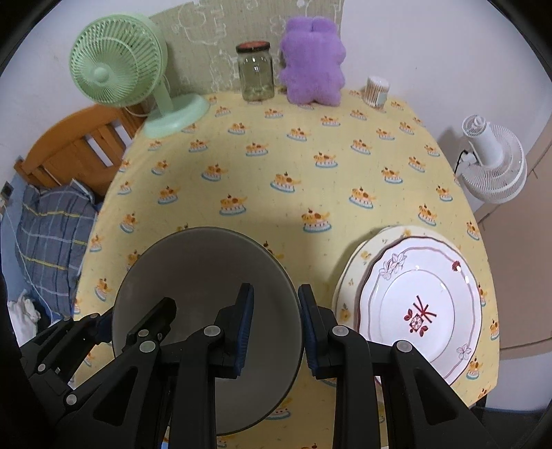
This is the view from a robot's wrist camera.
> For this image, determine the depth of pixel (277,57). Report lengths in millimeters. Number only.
375
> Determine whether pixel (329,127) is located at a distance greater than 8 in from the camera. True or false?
true
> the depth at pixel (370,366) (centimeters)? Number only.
5.6
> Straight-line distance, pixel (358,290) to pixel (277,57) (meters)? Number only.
0.520
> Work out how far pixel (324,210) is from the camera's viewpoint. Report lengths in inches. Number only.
11.0
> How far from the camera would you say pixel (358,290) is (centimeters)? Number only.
18.8
